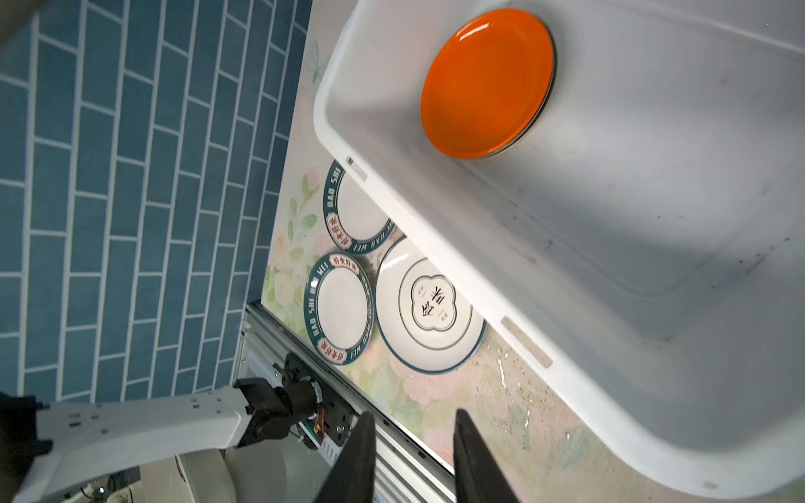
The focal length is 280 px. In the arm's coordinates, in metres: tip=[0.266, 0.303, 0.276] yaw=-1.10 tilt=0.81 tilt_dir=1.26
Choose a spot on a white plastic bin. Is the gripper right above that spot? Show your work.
White plastic bin: at (619, 239)
Going straight down, the gripper lands at: (551, 327)
Error right in the image ≈ 0.061 m
Error up in the image ≈ 0.083 m
Image right, in the arm's axes = (cos(yaw), sin(yaw)) = (cos(-1.10), sin(-1.10)) = (0.454, -0.891)
Image up, in the arm's axes = (-sin(yaw), cos(yaw)) = (0.891, 0.454)
Move = error right × image right + error up × image up = 0.061 × (0.454, -0.891) + 0.083 × (0.891, 0.454) = (0.102, -0.017) m
Goal = tip + move = (0.266, 0.303) + (0.102, -0.017) = (0.368, 0.286) m
Distance to move = √(0.102² + (-0.017)²) = 0.103 m
Lined up (within 0.02 m)? 0.103 ≥ 0.02, so no
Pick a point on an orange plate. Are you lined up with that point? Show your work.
Orange plate: at (487, 82)
Going straight down, the gripper lands at: (551, 327)
Error right in the image ≈ -0.049 m
Error up in the image ≈ 0.256 m
Image right, in the arm's axes = (cos(yaw), sin(yaw)) = (cos(-1.10), sin(-1.10)) = (0.454, -0.891)
Image up, in the arm's axes = (-sin(yaw), cos(yaw)) = (0.891, 0.454)
Move = error right × image right + error up × image up = -0.049 × (0.454, -0.891) + 0.256 × (0.891, 0.454) = (0.206, 0.160) m
Goal = tip + move = (0.266, 0.303) + (0.206, 0.160) = (0.472, 0.463) m
Distance to move = √(0.206² + 0.160²) = 0.261 m
Lined up (within 0.02 m)? 0.261 ≥ 0.02, so no
